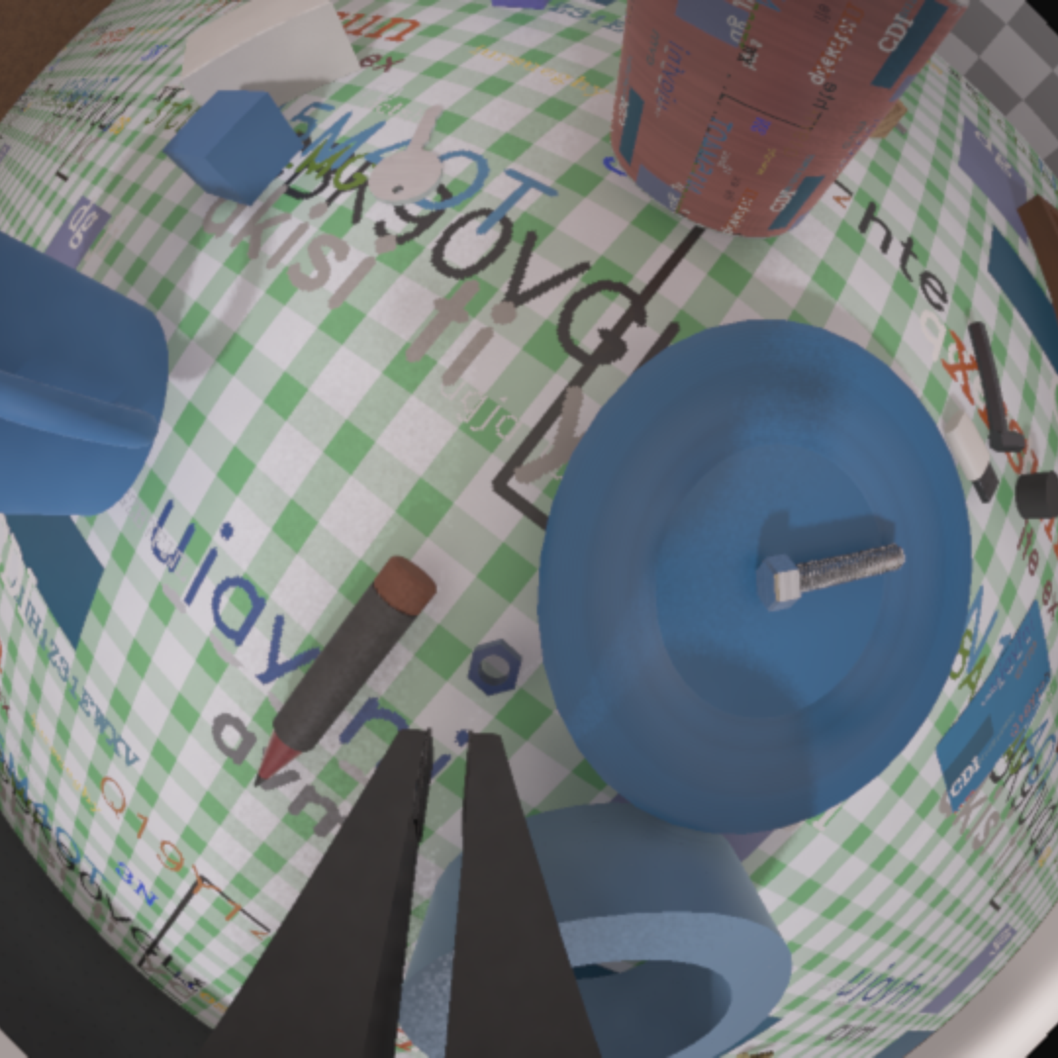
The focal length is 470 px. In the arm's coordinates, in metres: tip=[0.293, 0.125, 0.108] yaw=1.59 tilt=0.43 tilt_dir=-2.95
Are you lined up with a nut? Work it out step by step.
Nut: at (488, 680)
Going straight down, the gripper lands at: (462, 715)
Error right in the picture ≈ 0.008 m
Error up in the picture ≈ 0.013 m
Picture right, in the arm's axes = (cos(yaw), sin(yaw)) = (cos(1.59), sin(1.59)) = (-0.019, 1.000)
Picture up, in the arm's axes = (-sin(yaw), cos(yaw)) = (-1.000, -0.019)
Move = error right × picture right + error up × picture up = 0.008 × (-0.019, 1.000) + 0.013 × (-1.000, -0.019) = (-0.013, 0.008) m
New position = tip + move = (0.293, 0.125) + (-0.013, 0.008) = (0.280, 0.133) m
Length of the move = √((-0.013)² + 0.008²) = 0.015 m
Lined up (within 0.02 m)? 0.015 < 0.02, so yes
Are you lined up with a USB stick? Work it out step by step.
USB stick: at (972, 455)
Going straight down, the gripper lands at: (462, 715)
Error right in the picture ≈ 0.175 m
Error up in the picture ≈ 0.082 m
Picture right, in the arm's axes = (cos(yaw), sin(yaw)) = (cos(1.59), sin(1.59)) = (-0.019, 1.000)
Picture up, in the arm's axes = (-sin(yaw), cos(yaw)) = (-1.000, -0.019)
Move = error right × picture right + error up × picture up = 0.175 × (-0.019, 1.000) + 0.082 × (-1.000, -0.019) = (-0.085, 0.173) m
New position = tip + move = (0.293, 0.125) + (-0.085, 0.173) = (0.208, 0.298) m
Length of the move = √((-0.085)² + 0.173²) = 0.193 m
Lined up (within 0.02 m)? 0.193 ≥ 0.02, so no
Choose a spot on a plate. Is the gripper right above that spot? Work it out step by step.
Plate: at (692, 549)
Going straight down, the gripper lands at: (462, 715)
Error right in the picture ≈ 0.061 m
Error up in the picture ≈ 0.049 m
Picture right, in the arm's axes = (cos(yaw), sin(yaw)) = (cos(1.59), sin(1.59)) = (-0.019, 1.000)
Picture up, in the arm's axes = (-sin(yaw), cos(yaw)) = (-1.000, -0.019)
Move = error right × picture right + error up × picture up = 0.061 × (-0.019, 1.000) + 0.049 × (-1.000, -0.019) = (-0.050, 0.060) m
New position = tip + move = (0.293, 0.125) + (-0.050, 0.060) = (0.243, 0.185) m
Length of the move = √((-0.050)² + 0.060²) = 0.078 m
Lined up (within 0.02 m)? 0.078 ≥ 0.02, so no
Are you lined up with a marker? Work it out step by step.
Marker: at (347, 661)
Going straight down, the gripper lands at: (462, 715)
Error right in the picture ≈ -0.028 m
Error up in the picture ≈ 0.019 m
Picture right, in the arm's axes = (cos(yaw), sin(yaw)) = (cos(1.59), sin(1.59)) = (-0.019, 1.000)
Picture up, in the arm's axes = (-sin(yaw), cos(yaw)) = (-1.000, -0.019)
Move = error right × picture right + error up × picture up = -0.028 × (-0.019, 1.000) + 0.019 × (-1.000, -0.019) = (-0.018, -0.028) m
New position = tip + move = (0.293, 0.125) + (-0.018, -0.028) = (0.275, 0.097) m
Length of the move = √((-0.018)² + (-0.028)²) = 0.033 m
Lined up (within 0.02 m)? 0.033 ≥ 0.02, so no
